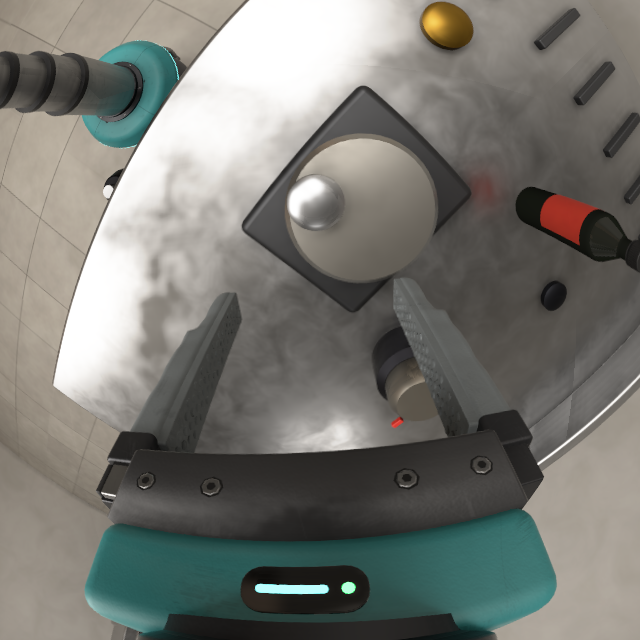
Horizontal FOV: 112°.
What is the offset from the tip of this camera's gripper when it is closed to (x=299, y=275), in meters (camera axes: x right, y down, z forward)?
(-0.026, -0.050, 0.273)

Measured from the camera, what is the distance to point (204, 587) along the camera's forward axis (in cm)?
3.6

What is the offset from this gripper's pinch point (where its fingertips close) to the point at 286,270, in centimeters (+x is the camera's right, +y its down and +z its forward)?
(-4.3, -5.6, 26.9)

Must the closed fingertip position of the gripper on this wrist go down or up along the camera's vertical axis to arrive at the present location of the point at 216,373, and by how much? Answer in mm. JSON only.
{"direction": "down", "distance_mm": 32}

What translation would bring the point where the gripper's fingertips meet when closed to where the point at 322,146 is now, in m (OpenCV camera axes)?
(0.005, -0.172, 0.142)

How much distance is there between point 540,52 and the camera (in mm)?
266

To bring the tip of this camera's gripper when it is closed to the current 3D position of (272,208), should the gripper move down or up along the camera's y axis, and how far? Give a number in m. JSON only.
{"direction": "up", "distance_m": 0.124}

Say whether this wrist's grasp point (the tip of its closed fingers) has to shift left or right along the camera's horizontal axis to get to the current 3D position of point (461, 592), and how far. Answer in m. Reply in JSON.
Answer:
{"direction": "right", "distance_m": 0.023}

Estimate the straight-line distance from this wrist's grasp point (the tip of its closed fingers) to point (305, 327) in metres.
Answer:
0.32

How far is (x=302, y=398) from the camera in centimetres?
55.4

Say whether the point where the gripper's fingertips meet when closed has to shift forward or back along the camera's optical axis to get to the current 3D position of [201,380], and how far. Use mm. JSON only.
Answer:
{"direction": "back", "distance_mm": 60}

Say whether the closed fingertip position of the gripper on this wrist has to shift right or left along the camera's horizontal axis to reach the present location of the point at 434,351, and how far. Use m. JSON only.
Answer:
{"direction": "right", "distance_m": 0.041}

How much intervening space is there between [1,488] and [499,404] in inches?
174.30

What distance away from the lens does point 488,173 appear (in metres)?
0.36

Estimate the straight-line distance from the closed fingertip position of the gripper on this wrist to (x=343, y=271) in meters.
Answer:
0.22

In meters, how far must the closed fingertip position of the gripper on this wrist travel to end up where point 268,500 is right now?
0.12

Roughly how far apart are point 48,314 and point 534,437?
7.587 feet

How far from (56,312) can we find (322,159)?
6.363 feet

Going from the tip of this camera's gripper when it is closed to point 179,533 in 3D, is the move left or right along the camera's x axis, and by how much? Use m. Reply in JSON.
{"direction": "left", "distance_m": 0.023}

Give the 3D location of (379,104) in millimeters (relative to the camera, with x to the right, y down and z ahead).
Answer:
(68, -246, 312)
